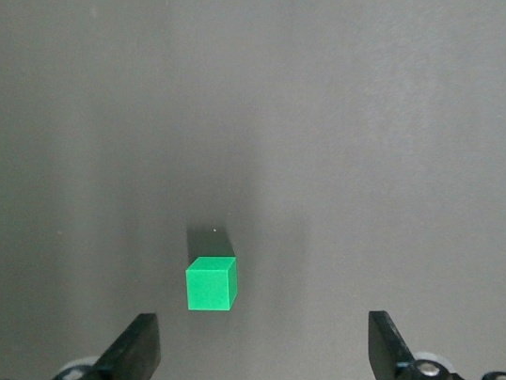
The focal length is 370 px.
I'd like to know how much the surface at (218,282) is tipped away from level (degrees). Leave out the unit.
3

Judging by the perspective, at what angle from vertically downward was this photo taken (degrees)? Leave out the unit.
11

